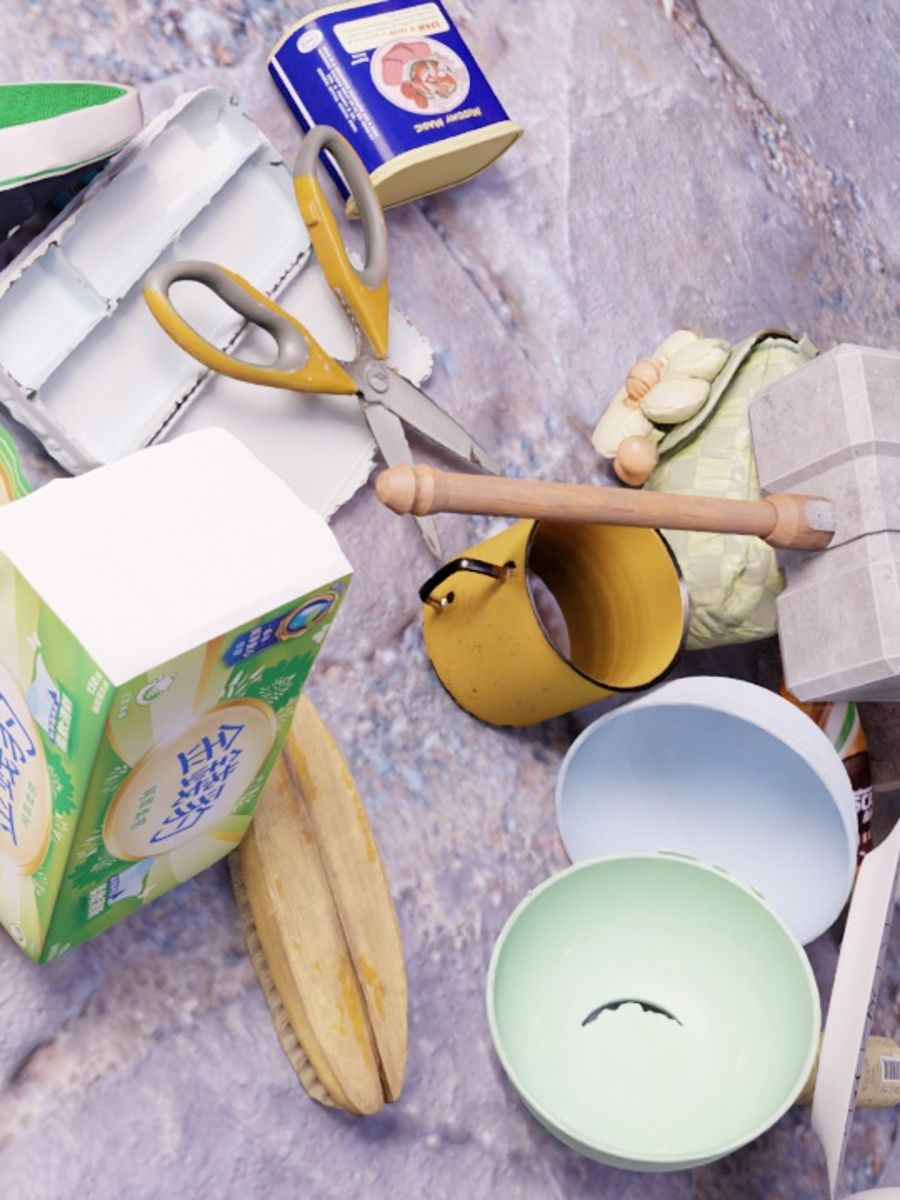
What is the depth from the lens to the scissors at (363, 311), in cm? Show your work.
Edge pixels: (330, 127), (478, 468)
Real size parallel to the image plane: about 18.3 cm
Apparent size = sqrt((478 - 330)^2 + (468 - 127)^2) = 372 px
Focal length: about 1530 px
Distance from the camera = focal length * real size / apparent size = 1530 * 18.3 / 372 = 75.3 cm
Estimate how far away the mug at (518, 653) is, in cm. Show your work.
Edge pixels: (421, 620), (687, 620)
Real size parallel to the image plane: about 13.1 cm
Apparent size = 687 - 421 = 266 px
Distance from the camera = focal length * real size / apparent size = 1530 * 13.1 / 266 = 75.3 cm
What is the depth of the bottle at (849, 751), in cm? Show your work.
Edge pixels: (784, 678), (868, 851)
Real size parallel to the image plane: about 10.5 cm
Apparent size = sqrt((868 - 784)^2 + (851 - 678)^2) = 192 px
Distance from the camera = focal length * real size / apparent size = 1530 * 10.5 / 192 = 83.7 cm
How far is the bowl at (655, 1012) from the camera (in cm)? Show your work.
Edge pixels: (486, 1012), (821, 1012)
Real size parallel to the image plane: about 15.6 cm
Apparent size = 821 - 486 = 335 px
Distance from the camera = focal length * real size / apparent size = 1530 * 15.6 / 335 = 71.2 cm
